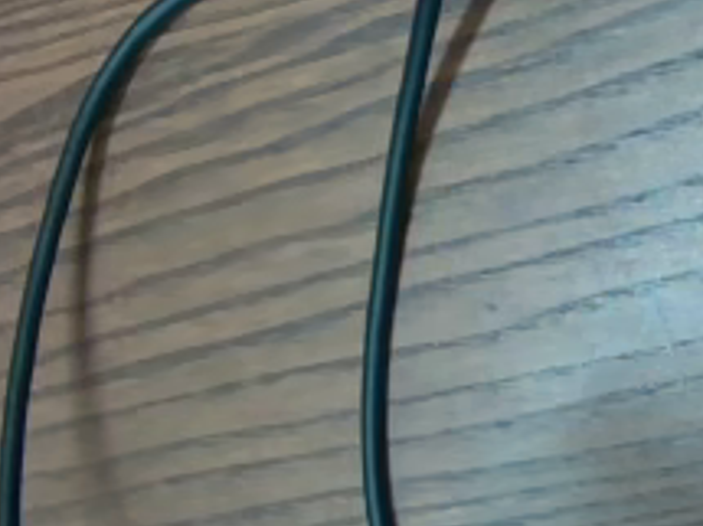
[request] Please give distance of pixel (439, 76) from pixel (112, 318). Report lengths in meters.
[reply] Roughly 0.094 meters in a straight line.
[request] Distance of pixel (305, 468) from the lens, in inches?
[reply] 9.1 inches or so.
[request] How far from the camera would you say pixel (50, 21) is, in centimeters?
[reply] Roughly 26.3 centimeters from the viewpoint.
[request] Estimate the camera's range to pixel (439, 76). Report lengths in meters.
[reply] Roughly 0.221 meters from the viewpoint.
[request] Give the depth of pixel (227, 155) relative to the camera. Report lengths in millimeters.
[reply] 242 millimeters or so.
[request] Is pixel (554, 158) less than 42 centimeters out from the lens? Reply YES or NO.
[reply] YES
